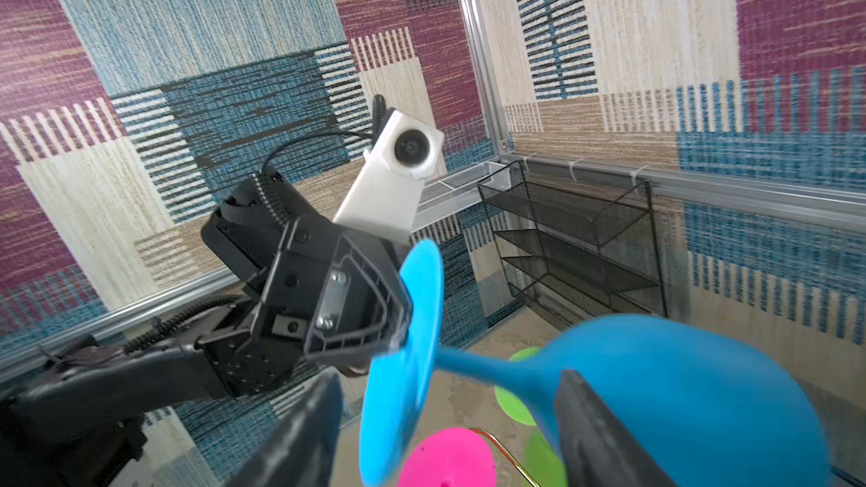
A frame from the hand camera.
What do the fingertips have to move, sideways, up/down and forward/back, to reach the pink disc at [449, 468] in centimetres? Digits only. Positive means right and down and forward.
+0.2, +19.7, +8.3
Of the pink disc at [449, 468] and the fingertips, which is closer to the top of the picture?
the fingertips
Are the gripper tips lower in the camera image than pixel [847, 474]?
no
